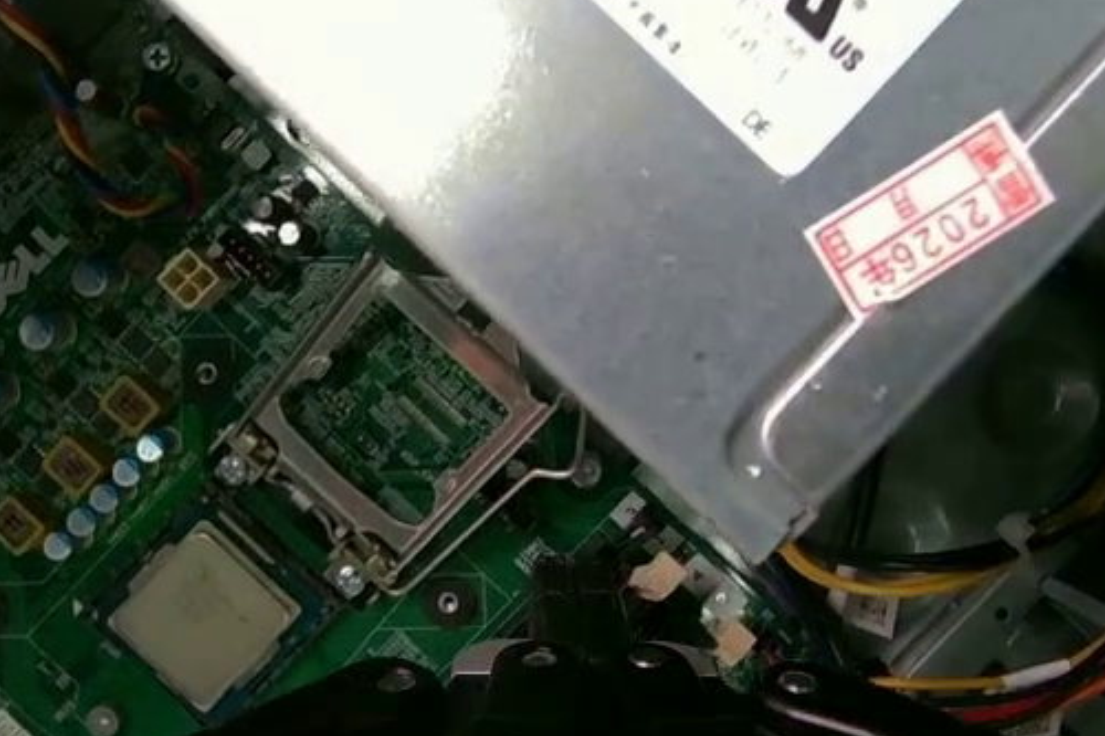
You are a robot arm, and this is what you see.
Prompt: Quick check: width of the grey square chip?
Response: About 3.4 cm

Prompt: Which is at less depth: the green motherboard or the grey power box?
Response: The grey power box

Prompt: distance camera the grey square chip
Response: About 19.5 cm

